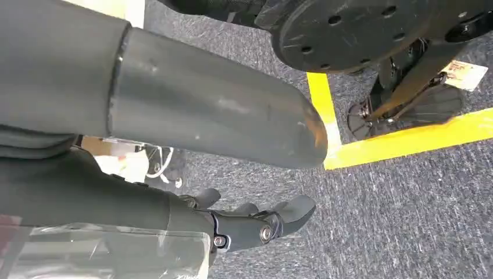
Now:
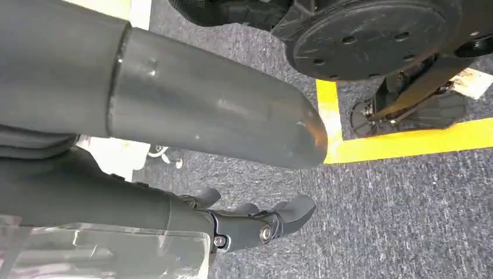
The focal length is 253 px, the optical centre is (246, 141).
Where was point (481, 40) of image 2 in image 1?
[470, 24]
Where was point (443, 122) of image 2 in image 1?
[441, 117]
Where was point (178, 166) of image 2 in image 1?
[177, 185]
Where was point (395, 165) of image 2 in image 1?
[397, 165]
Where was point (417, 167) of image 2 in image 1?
[421, 164]
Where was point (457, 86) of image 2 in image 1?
[451, 80]
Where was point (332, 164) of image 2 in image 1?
[333, 170]
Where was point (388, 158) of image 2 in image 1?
[390, 159]
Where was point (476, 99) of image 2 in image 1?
[471, 91]
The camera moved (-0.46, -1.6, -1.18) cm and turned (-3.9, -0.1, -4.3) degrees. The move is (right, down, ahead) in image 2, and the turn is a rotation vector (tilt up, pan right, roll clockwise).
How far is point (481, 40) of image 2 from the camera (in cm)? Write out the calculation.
Same point in image 1: (470, 24)
Lens distortion: small
With the camera's turn undone = (470, 24) rotated by (3.9, 0.1, 4.3) degrees = (487, 20)
Parallax in y = 20 - 40 = -20 px
Pixels from centre = 20 - 141 = -121 px
Depth = (focal length · move down - pixels from centre · move ahead) / parallax = (253 · (-1.6) - (-121) · (-1.18)) / (-20) = (-404.8 - 142.78) / (-20) = -547.58 / (-20) = 27.4 cm
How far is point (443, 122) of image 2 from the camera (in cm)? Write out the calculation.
Same point in image 1: (441, 117)
Lens distortion: small
With the camera's turn undone = (441, 117) rotated by (3.9, 0.1, 4.3) degrees = (445, 114)
Parallax in y = 114 - 122 = -8 px, too small to triangulate
Depth ≈ 55.5 cm
